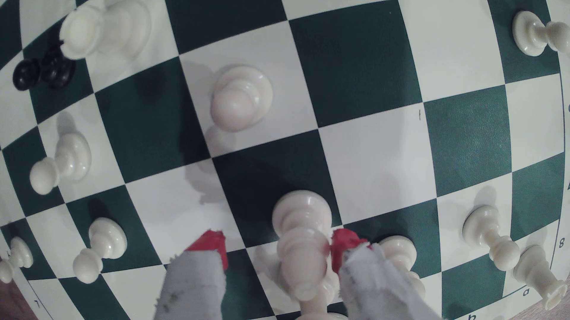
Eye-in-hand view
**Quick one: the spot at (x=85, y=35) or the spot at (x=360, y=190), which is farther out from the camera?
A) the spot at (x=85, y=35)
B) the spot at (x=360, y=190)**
B

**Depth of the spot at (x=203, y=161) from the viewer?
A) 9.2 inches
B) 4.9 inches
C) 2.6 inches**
B

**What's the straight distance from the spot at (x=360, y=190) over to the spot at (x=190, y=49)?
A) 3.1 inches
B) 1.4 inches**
A

